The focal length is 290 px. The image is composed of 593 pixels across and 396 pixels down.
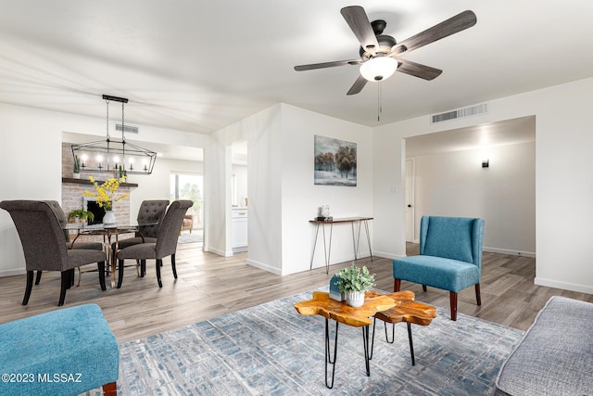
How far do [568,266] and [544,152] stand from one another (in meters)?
1.42

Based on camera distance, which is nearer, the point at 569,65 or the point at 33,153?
the point at 569,65

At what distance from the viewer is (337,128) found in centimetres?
498

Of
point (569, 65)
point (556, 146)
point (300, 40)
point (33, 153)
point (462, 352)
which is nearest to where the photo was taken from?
point (462, 352)

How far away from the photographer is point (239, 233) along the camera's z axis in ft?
19.5

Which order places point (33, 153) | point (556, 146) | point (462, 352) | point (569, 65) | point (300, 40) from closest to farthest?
point (462, 352)
point (300, 40)
point (569, 65)
point (556, 146)
point (33, 153)

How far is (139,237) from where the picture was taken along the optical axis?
4.43m

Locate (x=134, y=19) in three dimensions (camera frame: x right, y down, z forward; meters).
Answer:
(-1.24, -1.37, 2.21)

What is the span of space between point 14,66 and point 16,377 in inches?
130

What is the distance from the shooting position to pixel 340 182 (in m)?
5.00

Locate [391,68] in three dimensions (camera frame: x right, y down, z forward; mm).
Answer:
(705, -963, 2137)

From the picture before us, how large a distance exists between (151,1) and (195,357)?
2.49m

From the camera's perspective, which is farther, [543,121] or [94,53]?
[543,121]

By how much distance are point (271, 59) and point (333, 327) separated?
2.59 m

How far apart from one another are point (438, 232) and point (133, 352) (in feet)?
10.1

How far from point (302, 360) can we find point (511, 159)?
6219mm

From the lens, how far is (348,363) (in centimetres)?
191

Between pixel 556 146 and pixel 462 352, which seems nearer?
pixel 462 352

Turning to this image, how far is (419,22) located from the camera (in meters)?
2.25

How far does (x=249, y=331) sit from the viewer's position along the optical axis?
238 cm

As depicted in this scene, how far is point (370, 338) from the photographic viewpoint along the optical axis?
226 cm

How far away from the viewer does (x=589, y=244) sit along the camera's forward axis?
132 inches

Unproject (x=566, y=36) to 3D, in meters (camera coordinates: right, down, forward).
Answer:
(2.31, -1.38, 2.46)
